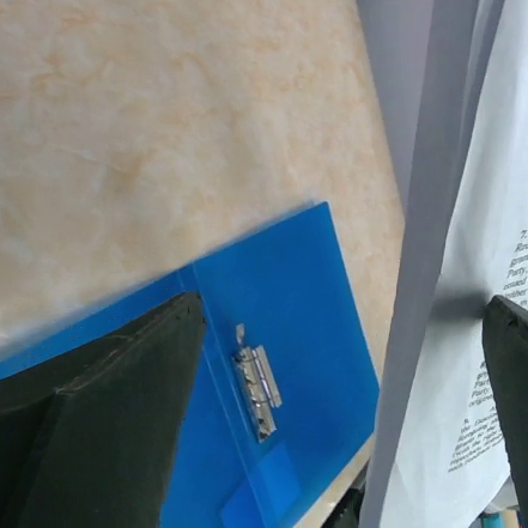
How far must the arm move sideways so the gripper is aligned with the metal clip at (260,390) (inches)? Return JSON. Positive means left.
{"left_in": 3.3}
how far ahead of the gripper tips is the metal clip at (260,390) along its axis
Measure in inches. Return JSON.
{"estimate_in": 6.0}
